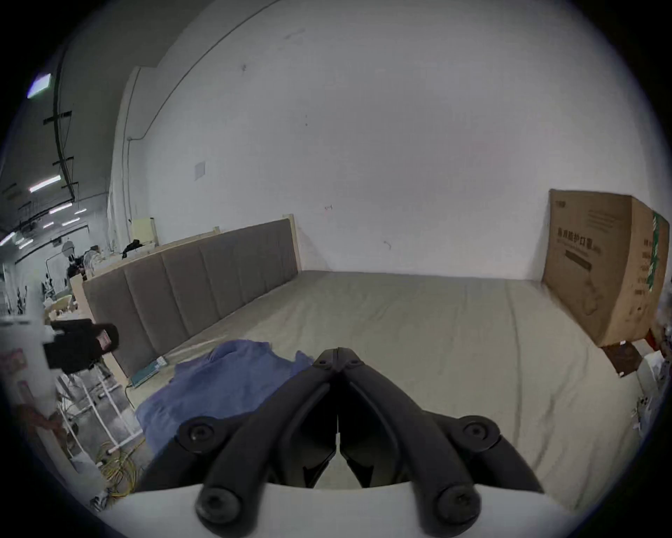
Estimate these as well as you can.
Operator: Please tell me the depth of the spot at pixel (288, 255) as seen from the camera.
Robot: 1.178 m
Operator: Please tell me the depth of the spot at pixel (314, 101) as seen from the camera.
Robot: 0.909 m
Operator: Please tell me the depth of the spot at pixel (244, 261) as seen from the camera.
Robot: 0.883 m
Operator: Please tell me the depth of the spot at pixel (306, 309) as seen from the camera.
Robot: 0.786 m
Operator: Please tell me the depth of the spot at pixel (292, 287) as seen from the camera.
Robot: 1.037 m
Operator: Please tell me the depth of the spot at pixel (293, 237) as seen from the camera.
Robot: 1.224 m
